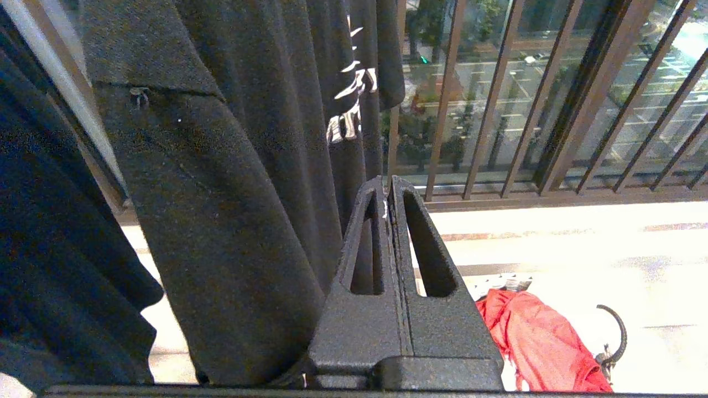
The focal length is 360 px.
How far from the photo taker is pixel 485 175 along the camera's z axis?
122.9cm

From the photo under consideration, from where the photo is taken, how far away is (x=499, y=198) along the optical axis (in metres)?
1.229

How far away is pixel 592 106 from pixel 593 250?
64.2 cm

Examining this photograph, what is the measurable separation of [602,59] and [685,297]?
1.014 meters

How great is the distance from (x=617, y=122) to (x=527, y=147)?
24.1 cm

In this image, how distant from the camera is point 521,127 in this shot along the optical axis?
1.090m

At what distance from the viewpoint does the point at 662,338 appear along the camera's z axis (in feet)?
4.070

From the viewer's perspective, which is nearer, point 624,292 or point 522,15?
point 522,15

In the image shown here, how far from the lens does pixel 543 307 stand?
897 mm

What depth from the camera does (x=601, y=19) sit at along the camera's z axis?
870 millimetres

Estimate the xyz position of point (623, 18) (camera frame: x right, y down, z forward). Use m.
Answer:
(0.619, -0.429, 0.838)

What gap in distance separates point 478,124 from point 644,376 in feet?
3.291

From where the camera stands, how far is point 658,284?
1360 millimetres

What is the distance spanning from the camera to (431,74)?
0.957 m

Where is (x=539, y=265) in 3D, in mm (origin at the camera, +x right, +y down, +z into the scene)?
(723, 251, 1430)

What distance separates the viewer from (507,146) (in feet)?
3.743

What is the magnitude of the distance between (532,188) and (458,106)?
44.5 cm

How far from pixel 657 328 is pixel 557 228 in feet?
1.646

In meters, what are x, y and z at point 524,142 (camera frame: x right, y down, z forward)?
(0.519, -0.184, 1.117)

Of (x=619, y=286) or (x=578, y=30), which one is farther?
(x=619, y=286)
